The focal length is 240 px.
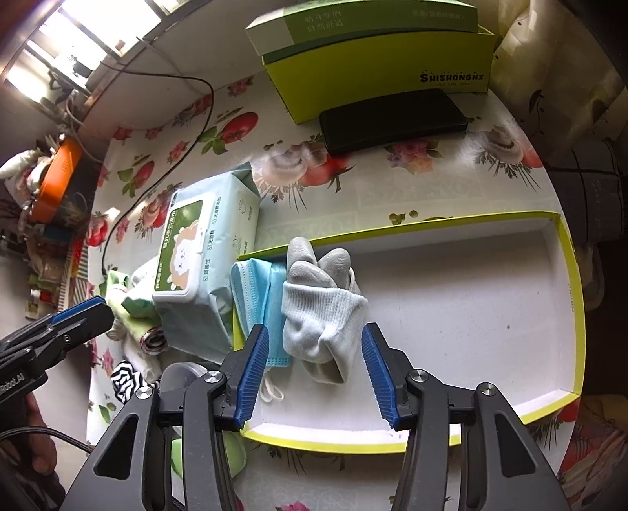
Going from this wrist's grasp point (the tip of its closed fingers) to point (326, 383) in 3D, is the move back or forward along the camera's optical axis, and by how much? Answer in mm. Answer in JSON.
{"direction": "forward", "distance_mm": 32}

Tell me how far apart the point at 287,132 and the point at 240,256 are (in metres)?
0.180

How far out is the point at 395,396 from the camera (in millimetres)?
69

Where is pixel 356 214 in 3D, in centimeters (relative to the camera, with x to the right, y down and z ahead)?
(3.9, -4.7, 21.1)

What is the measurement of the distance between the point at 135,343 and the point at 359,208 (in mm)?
319

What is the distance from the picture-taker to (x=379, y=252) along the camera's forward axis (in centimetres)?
19.0

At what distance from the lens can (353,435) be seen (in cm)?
15.4

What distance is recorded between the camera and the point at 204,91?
0.356 meters

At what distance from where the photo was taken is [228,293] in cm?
17.9

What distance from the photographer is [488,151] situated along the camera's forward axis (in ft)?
0.597

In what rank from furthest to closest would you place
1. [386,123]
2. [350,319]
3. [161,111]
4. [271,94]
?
[161,111] > [271,94] > [386,123] > [350,319]

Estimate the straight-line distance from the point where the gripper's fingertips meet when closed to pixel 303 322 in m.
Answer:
0.023

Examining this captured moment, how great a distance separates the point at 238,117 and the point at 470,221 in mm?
357

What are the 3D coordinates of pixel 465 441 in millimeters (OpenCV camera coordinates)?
(53, 61, 56)

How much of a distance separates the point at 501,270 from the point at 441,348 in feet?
0.268

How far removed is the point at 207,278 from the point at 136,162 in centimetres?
46.7

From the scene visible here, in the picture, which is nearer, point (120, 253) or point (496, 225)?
point (496, 225)

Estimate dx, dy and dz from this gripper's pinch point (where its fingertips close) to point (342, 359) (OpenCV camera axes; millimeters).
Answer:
(17, 20, 11)

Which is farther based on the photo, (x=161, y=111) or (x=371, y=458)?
(x=161, y=111)

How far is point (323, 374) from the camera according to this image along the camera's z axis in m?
0.157

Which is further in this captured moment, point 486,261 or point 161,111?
point 161,111

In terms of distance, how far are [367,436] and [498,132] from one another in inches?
12.99

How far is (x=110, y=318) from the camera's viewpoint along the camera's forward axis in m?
0.114

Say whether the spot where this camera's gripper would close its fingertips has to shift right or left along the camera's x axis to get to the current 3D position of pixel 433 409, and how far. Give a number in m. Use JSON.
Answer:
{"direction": "right", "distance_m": 0.036}

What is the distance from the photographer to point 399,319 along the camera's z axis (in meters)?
0.173

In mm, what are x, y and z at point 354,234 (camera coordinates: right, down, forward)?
(29, -24, 170)

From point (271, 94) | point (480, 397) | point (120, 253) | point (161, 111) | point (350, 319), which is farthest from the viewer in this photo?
point (161, 111)
